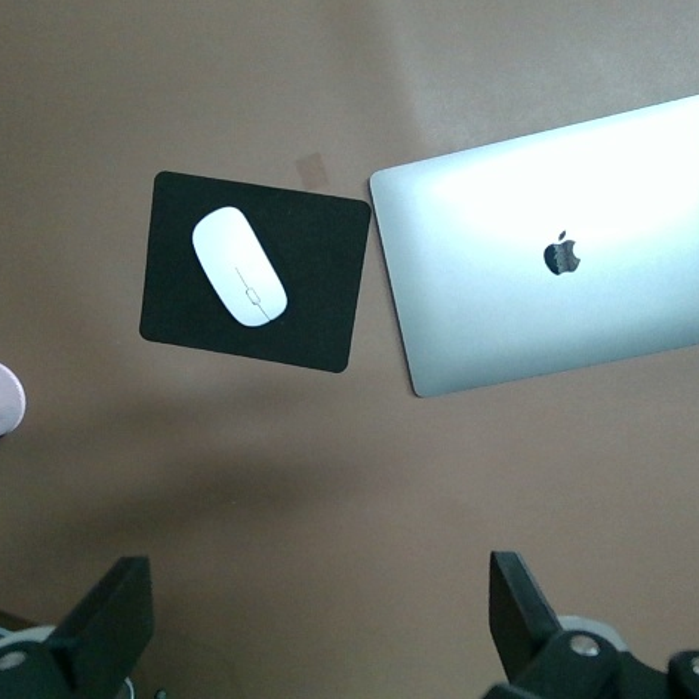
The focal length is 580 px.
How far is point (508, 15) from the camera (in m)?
0.486
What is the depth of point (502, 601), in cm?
13.3
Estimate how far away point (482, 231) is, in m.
0.510
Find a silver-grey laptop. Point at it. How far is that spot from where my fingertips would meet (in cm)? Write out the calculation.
Where the fingertips would meet: pixel (324, 566), depth ≈ 16.4 cm
Silver-grey laptop: pixel (564, 248), depth ≈ 50.6 cm
Forward = object depth - fingertip depth = 50.6 - 16.4 = 34.2 cm
Right of the fingertips ≈ 19.1 cm
Down from the fingertips ≈ -15.2 cm
Distance = sqrt(forward^2 + right^2 + down^2) = sqrt(34.2^2 + 19.1^2 + (-15.2)^2) = 42.0 cm
